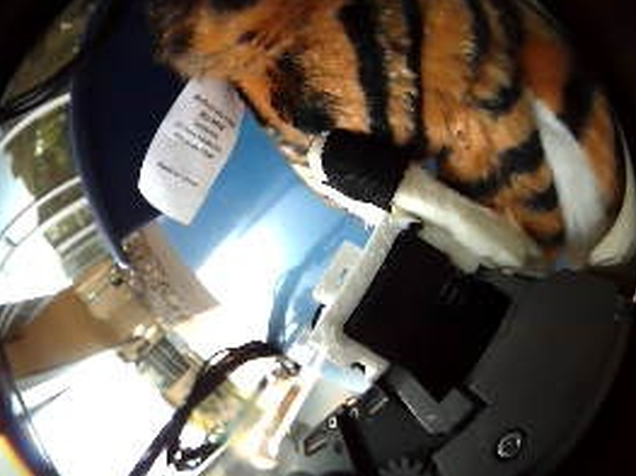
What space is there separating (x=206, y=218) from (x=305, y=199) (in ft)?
0.419

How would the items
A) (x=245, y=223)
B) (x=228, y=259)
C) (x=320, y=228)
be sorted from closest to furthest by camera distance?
(x=320, y=228) → (x=245, y=223) → (x=228, y=259)

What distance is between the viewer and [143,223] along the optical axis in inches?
4.39

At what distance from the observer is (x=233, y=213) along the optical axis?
155 millimetres

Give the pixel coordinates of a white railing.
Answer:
(20, 235)

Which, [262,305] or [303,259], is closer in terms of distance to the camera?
[303,259]

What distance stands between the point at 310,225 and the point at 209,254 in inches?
6.60

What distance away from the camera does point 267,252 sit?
162 mm

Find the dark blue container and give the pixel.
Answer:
[110,138]

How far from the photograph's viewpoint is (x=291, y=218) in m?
0.130

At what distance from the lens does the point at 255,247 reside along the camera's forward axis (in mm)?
167

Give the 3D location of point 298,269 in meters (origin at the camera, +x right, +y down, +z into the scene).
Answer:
(-0.016, 0.027, 0.153)

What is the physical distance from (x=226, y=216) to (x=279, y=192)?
7.2cm

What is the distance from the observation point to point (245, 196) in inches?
5.43

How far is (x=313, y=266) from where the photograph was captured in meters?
0.144

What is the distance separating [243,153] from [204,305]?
3.108 metres

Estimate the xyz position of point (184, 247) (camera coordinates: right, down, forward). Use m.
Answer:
(-0.210, 0.015, 0.249)

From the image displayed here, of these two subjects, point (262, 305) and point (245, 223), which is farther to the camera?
point (262, 305)

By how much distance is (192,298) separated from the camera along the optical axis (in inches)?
102.05
